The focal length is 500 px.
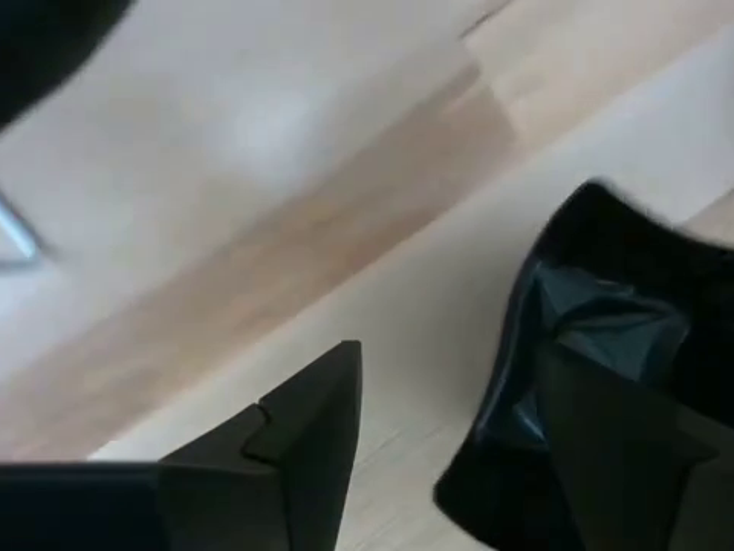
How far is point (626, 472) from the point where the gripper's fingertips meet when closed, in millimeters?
45

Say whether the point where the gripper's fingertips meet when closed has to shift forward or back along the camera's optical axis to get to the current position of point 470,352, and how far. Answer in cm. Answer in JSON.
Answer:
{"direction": "forward", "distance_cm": 3.5}

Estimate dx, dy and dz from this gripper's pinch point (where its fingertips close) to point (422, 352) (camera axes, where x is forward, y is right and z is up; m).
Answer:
(0.035, -0.003, -0.002)

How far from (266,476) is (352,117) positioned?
0.10 m

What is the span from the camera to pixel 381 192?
13.8 cm

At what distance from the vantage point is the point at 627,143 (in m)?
0.14

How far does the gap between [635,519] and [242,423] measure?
5.6 centimetres

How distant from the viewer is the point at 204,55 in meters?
0.13

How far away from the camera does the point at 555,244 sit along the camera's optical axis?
12.7 cm

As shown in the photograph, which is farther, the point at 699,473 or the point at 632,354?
the point at 632,354

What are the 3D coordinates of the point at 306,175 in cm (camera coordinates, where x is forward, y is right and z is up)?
(13.6, -1.6, 2.7)

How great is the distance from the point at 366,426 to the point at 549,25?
0.413 ft

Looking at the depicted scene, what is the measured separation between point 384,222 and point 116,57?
80 mm

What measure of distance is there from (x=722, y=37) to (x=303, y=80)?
12.4 centimetres

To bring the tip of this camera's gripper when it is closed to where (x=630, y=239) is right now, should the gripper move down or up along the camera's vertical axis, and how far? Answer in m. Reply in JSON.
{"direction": "up", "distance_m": 0.030}

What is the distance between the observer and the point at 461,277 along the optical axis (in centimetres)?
14.1

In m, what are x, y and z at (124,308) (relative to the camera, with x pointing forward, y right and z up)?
(0.138, -0.065, -0.009)

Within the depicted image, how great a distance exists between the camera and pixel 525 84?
0.14 m

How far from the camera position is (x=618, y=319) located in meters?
0.13

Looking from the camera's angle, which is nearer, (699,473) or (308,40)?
(699,473)

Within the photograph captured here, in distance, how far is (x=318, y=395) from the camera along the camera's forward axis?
7.8 cm

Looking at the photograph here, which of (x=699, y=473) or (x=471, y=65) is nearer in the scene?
(x=699, y=473)

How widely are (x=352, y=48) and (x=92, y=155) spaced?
73mm

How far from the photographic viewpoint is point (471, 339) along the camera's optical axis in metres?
0.14

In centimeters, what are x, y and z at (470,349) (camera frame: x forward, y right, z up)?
(14.3, 3.0, -2.2)
